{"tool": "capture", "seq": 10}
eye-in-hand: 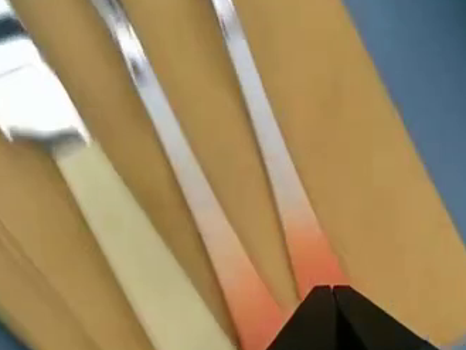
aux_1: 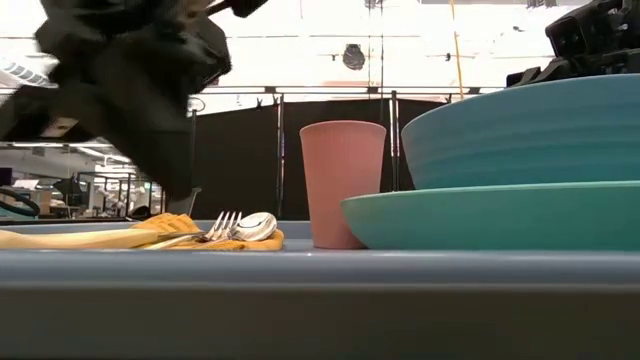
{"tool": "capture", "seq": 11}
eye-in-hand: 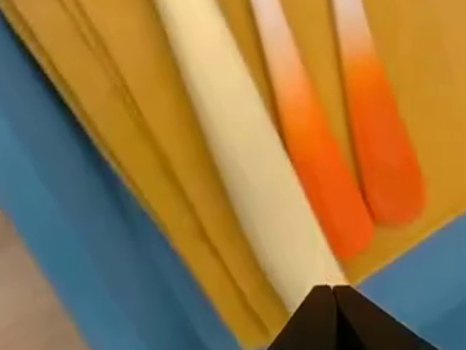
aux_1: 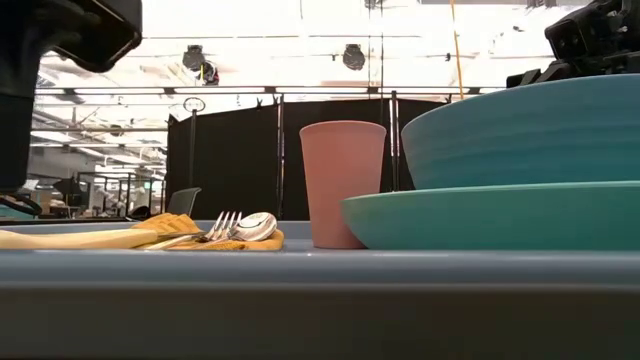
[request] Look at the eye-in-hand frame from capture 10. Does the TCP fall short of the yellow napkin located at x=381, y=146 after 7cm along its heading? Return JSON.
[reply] {"value": false}
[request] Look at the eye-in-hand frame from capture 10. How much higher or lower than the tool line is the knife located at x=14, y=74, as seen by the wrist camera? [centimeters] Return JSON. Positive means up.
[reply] {"up_cm": 5.1}
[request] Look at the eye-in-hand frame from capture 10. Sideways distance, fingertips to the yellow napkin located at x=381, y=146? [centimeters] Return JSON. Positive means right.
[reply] {"right_cm": 2.0}
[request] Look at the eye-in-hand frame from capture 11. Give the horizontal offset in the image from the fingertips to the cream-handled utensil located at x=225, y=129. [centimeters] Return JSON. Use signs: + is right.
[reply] {"right_cm": -2.5}
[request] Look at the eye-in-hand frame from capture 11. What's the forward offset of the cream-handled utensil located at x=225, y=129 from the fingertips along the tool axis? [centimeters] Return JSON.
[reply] {"value_cm": 2.1}
